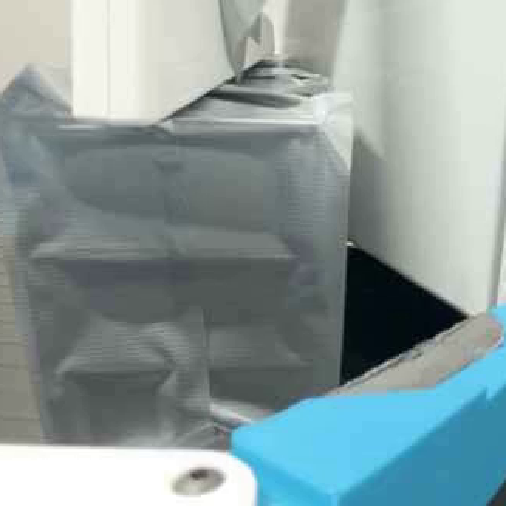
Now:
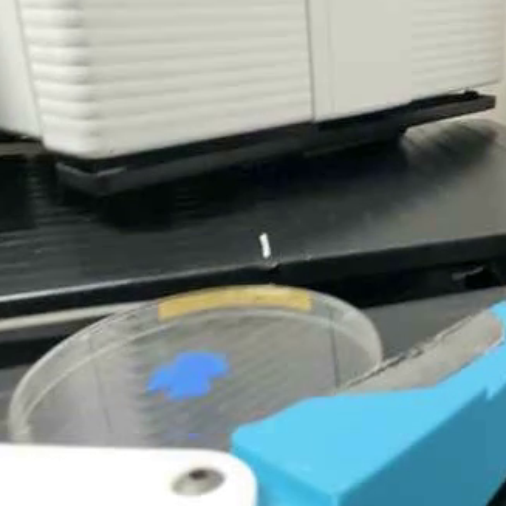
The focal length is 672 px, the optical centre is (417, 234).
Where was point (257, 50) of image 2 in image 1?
out of view
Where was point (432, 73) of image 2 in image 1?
out of view
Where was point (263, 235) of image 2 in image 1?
out of view
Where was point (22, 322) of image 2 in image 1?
out of view
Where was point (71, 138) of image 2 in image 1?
out of view
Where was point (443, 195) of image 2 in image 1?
out of view
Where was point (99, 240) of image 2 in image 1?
out of view
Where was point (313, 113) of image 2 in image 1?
out of view
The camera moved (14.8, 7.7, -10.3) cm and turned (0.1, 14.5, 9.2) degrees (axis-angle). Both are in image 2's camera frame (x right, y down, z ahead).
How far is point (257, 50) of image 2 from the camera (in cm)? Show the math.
In image 1: out of view, so can't triangulate
Depth ≈ 34.4 cm
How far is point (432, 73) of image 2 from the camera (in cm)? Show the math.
In image 1: out of view, so can't triangulate
Depth ≈ 44.7 cm
